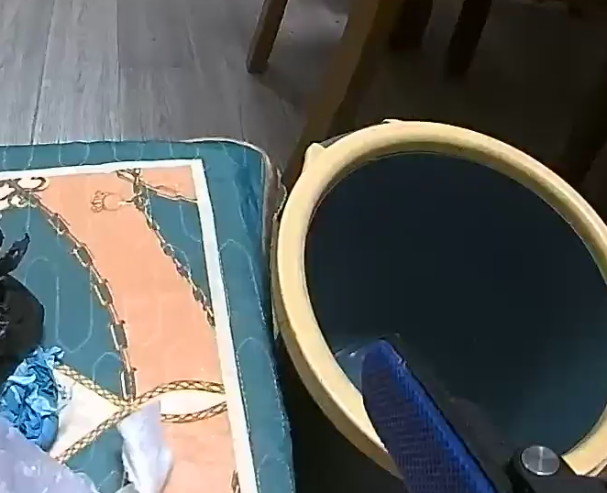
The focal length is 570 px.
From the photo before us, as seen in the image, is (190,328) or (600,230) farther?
(600,230)

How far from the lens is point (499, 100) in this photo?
3.128 ft

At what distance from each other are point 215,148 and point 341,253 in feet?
0.421

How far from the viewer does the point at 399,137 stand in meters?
0.385

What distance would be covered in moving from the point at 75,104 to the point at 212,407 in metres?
0.599

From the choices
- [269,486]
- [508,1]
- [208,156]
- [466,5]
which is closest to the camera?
[269,486]

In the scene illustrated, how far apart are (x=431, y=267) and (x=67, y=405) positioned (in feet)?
1.067

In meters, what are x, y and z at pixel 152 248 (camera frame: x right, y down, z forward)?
(-0.087, 0.002, 0.318)

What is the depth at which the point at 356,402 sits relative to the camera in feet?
0.842

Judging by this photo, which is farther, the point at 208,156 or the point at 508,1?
the point at 508,1

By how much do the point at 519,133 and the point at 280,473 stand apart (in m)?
0.803

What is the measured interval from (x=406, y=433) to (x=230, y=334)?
206 mm

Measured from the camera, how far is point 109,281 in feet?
0.984

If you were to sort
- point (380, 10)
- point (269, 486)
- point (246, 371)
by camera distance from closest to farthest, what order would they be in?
point (269, 486)
point (246, 371)
point (380, 10)

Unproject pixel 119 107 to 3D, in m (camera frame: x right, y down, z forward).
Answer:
(-0.251, -0.193, 0.736)

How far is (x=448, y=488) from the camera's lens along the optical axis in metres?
0.083

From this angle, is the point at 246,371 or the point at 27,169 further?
the point at 27,169

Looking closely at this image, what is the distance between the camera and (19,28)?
81.7cm

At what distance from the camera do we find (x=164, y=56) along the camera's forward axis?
2.725 ft

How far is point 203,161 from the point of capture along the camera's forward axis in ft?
1.209

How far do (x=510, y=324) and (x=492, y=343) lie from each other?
28 mm

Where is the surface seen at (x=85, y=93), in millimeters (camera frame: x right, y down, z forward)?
(-307, -221, 744)

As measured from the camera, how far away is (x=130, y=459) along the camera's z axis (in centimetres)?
22.2
